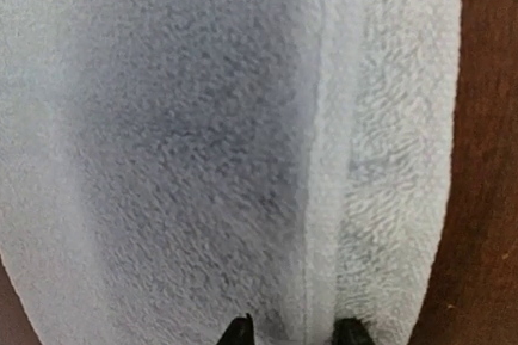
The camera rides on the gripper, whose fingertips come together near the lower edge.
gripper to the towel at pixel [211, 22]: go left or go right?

Left

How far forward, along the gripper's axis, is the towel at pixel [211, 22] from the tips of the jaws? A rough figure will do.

2 cm

